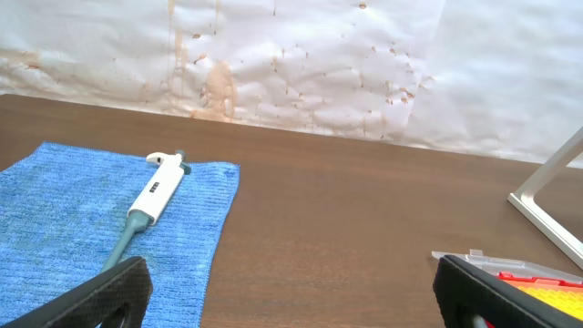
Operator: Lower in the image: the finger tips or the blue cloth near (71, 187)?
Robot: the finger tips
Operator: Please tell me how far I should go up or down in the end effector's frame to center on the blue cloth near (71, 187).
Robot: 113 millimetres down
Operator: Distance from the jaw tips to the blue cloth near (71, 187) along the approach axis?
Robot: 225 millimetres
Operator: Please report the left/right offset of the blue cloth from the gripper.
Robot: 281 millimetres left
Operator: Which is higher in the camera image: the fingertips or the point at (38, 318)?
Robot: the fingertips
